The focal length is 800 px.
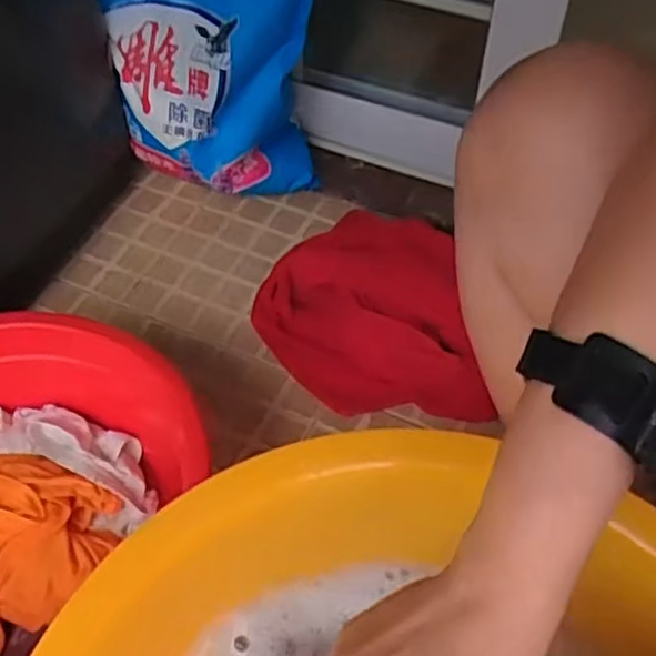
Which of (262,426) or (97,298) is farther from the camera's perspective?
(97,298)

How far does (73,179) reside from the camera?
1.12 meters

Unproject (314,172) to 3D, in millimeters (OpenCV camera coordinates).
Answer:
(-18, -213, 1086)

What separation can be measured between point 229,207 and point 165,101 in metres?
0.17

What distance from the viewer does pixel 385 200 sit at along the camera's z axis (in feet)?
3.63

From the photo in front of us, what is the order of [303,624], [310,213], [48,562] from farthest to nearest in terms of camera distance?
1. [310,213]
2. [48,562]
3. [303,624]

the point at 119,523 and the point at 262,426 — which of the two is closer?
the point at 119,523

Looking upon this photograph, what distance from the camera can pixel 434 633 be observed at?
32.9 cm

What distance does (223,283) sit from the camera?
101.0 cm

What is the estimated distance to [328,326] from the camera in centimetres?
91.2

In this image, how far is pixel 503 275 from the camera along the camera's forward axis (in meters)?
0.44

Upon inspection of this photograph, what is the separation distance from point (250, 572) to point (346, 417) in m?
0.45

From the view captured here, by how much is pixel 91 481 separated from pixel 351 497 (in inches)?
16.13

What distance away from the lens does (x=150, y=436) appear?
81.0 centimetres

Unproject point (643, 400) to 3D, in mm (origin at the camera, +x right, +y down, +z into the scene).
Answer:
(126, 29, 325)

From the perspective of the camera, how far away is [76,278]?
3.324ft

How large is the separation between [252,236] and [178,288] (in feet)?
0.42

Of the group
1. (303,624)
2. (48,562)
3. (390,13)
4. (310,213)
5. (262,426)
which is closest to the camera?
(303,624)

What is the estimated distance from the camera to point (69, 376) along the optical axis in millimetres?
803

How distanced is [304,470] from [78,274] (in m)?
0.67

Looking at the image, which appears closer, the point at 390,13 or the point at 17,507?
the point at 17,507

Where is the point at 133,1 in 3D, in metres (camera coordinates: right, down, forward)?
(-0.229, -0.386, 0.919)

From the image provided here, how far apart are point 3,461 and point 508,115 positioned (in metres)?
0.60
